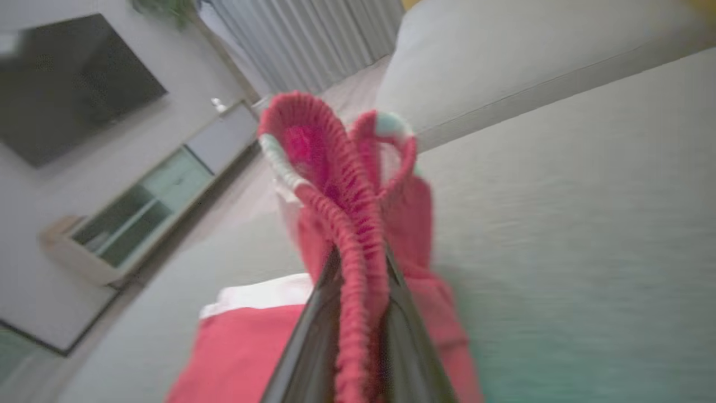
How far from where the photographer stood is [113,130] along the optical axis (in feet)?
6.518

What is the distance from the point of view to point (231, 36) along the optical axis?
3358mm

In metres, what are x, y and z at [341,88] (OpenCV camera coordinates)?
(-0.190, -1.505, 3.060)

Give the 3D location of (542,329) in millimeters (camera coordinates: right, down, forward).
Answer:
(86, 49, 126)

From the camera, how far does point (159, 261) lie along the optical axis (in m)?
1.916

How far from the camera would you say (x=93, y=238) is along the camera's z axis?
1.588 meters

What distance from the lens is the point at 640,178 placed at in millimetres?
154

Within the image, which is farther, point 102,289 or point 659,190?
point 102,289

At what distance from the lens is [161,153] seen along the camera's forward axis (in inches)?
88.53

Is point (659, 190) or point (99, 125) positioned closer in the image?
point (659, 190)

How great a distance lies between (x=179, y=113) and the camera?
2476mm

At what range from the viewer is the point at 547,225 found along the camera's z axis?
16.2 cm

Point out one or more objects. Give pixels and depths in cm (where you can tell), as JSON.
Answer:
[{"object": "low cabinet", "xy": [145, 212], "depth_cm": 186.3}, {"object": "garment", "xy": [341, 206]}, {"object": "dark television", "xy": [67, 84], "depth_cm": 173.0}]

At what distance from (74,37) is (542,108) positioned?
2939 mm

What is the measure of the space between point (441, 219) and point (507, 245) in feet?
0.184

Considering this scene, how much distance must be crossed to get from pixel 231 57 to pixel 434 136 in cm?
328.7

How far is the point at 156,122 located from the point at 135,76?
36.7 centimetres

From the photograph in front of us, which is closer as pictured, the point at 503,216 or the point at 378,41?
the point at 503,216
